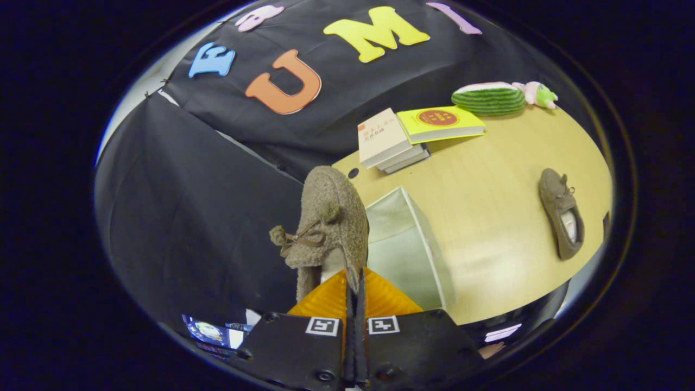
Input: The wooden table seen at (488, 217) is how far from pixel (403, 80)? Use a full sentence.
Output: Pixel (403, 80) and the wooden table seen at (488, 217) are 690 mm apart.
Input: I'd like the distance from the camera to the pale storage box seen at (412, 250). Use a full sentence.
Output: The pale storage box seen at (412, 250) sits 414 mm from the camera.
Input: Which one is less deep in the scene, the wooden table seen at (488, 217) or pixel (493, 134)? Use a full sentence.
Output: When the wooden table seen at (488, 217) and pixel (493, 134) are compared by distance to the camera, the closer is the wooden table seen at (488, 217).
